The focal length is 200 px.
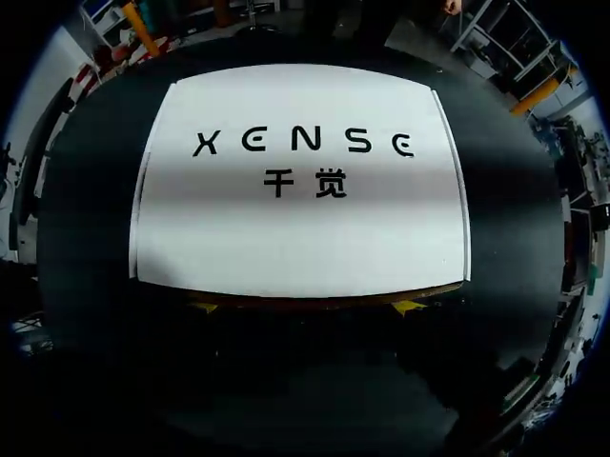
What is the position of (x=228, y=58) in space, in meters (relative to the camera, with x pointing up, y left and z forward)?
(0.173, 0.082, 0.146)

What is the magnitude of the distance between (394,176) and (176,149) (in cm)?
11.8

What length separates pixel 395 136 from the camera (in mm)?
97

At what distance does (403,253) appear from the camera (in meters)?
0.09

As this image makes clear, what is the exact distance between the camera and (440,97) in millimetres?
152

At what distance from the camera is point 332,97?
3.82 inches

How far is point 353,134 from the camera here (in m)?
0.10

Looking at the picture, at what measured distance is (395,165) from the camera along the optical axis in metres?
0.09

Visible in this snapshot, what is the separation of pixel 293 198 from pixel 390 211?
0.152 feet

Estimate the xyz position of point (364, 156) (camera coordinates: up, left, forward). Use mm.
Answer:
(33, -29, 93)

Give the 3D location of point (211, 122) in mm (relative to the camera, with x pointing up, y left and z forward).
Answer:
(56, 53, 93)

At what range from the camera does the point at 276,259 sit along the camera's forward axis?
8.6 centimetres

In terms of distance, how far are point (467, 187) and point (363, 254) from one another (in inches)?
5.47

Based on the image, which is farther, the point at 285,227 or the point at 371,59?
the point at 371,59

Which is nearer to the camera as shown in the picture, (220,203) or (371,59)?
(220,203)

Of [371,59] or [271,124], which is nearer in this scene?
[271,124]

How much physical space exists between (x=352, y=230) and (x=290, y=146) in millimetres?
50

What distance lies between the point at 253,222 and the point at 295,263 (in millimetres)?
26

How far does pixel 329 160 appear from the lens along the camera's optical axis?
9.2 centimetres

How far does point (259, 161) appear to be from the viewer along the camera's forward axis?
0.09 m

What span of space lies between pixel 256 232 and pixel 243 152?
0.131 feet
